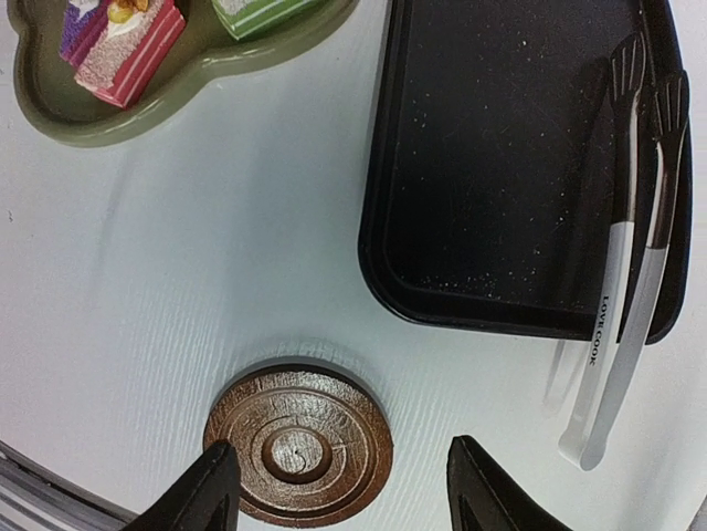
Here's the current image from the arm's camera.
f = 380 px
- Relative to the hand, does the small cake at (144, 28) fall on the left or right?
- left
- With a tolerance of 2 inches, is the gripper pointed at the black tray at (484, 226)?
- no
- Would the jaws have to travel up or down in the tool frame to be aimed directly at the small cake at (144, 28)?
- up
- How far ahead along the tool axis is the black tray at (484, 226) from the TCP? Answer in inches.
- about 5.3 inches
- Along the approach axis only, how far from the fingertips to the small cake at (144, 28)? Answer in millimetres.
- about 134 millimetres
